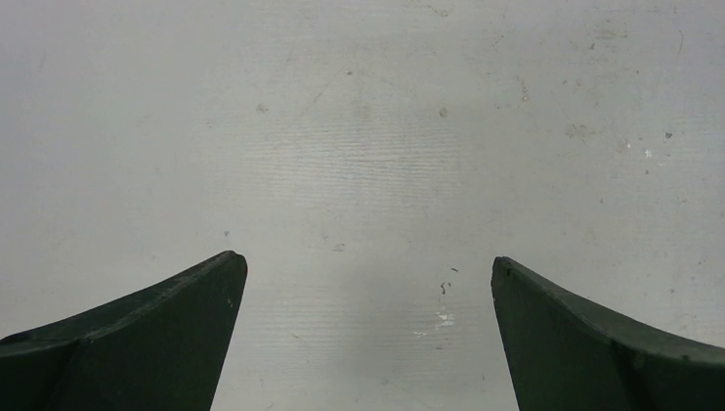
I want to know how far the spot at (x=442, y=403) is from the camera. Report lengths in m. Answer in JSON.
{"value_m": 0.309}

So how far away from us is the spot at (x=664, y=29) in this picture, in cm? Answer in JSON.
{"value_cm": 30.4}

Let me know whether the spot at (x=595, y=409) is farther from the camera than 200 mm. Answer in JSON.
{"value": false}

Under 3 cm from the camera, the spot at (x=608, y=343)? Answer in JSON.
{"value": false}

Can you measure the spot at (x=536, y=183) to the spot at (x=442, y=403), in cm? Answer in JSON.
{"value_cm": 17.8}

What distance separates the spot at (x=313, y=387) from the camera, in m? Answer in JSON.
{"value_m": 0.317}

